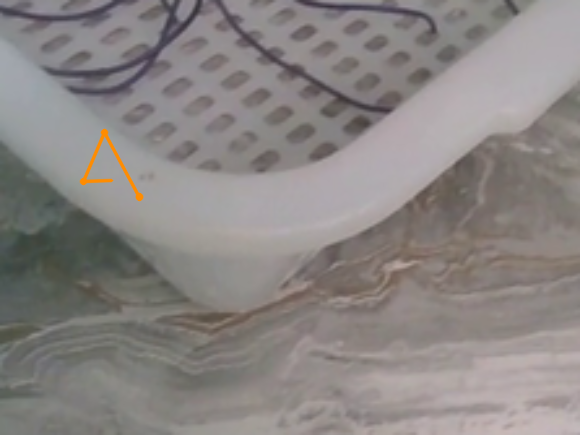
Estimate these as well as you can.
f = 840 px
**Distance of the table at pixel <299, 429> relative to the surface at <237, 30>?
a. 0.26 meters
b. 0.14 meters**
b.

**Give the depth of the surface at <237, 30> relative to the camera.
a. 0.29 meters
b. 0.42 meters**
a.

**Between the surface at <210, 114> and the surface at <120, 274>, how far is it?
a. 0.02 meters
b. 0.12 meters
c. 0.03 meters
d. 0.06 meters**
d.

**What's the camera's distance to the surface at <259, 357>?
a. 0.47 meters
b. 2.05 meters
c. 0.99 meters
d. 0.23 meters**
d.

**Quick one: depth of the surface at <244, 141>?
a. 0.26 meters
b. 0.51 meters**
a.

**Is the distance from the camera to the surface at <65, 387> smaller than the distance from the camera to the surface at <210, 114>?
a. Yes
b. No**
a.

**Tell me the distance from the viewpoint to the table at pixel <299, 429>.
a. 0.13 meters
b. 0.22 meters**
b.

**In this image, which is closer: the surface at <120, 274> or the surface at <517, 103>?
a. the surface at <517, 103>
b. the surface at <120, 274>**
a.

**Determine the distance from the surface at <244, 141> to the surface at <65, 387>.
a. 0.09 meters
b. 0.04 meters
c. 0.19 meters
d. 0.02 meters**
a.

